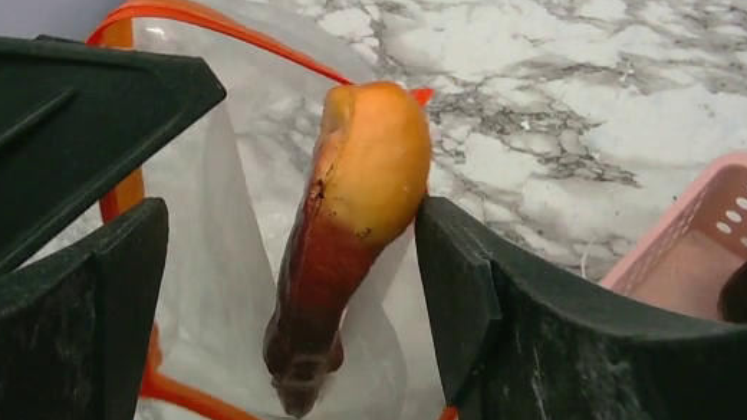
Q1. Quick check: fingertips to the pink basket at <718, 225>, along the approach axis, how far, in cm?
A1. 9.3

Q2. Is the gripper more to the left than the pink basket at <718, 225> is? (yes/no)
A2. yes

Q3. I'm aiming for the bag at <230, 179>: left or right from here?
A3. left

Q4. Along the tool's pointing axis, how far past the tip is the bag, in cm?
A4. 19.9

